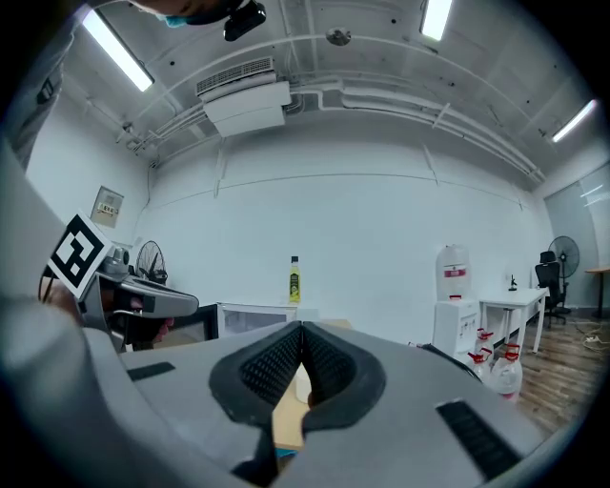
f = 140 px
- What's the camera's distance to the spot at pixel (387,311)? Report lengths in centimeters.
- The depth is 106.1cm.
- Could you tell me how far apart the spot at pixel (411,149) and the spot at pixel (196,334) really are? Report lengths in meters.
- Close to 2.510m.
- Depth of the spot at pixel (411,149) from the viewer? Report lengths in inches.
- 53.2in from the camera.
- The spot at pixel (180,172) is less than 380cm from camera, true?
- Yes
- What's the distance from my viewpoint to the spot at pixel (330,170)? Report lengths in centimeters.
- I'd estimate 137.9cm.
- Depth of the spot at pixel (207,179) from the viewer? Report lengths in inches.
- About 60.1in from the camera.
